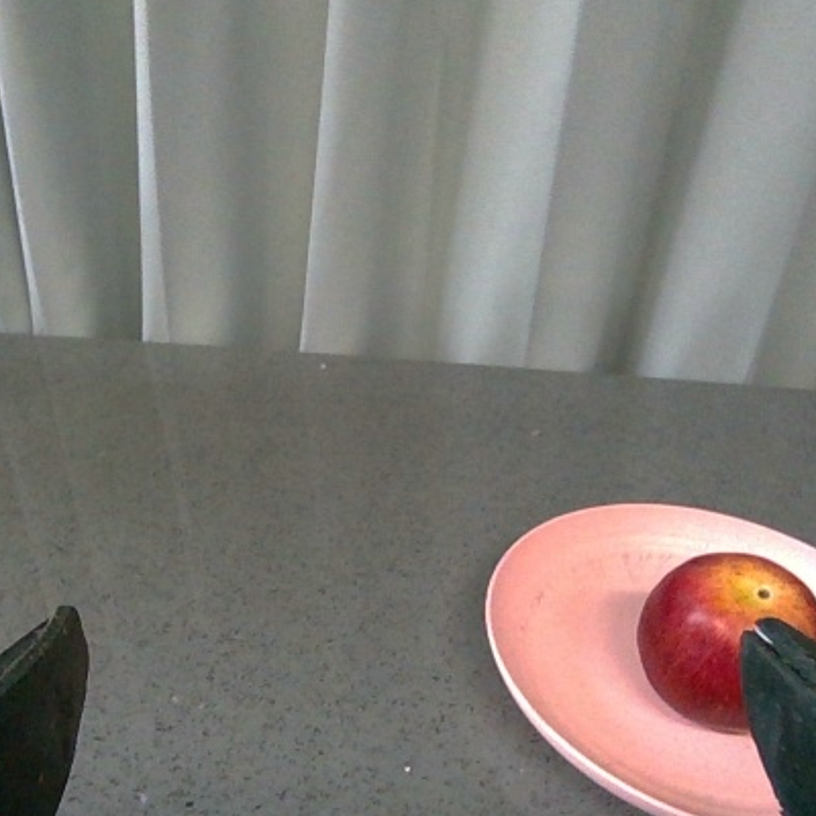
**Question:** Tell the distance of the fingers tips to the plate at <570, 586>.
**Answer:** Approximately 392 millimeters.

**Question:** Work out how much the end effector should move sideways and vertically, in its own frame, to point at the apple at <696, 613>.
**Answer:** Right: 156 millimeters and down: 169 millimeters.

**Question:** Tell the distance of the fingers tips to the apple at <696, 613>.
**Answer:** Approximately 310 millimeters.

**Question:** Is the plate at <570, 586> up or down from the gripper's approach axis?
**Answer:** Down.

